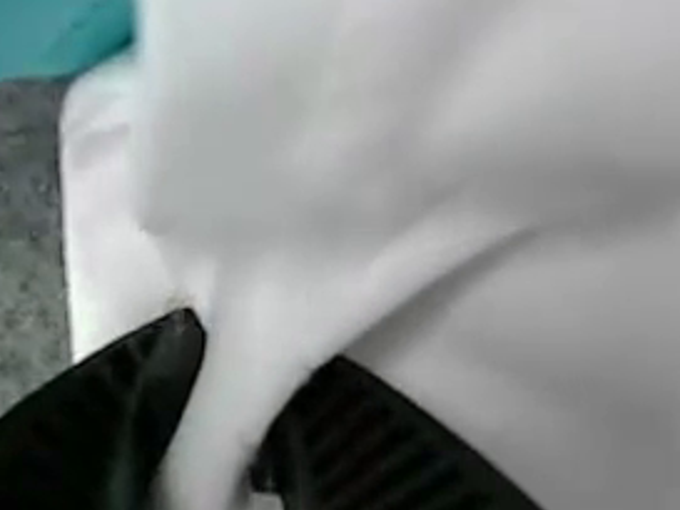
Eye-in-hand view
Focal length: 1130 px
Work out how far the spot at (x=240, y=471) is from the camera's viewpoint. Give it in centimetres. Digits only.
12.1
What's the range from the camera to the spot at (x=556, y=496) (centimetres)? Digits only.
13.6
Work out how far the spot at (x=589, y=436) is from the camera's viewpoint. Give it in centimetres. Digits only.
13.5
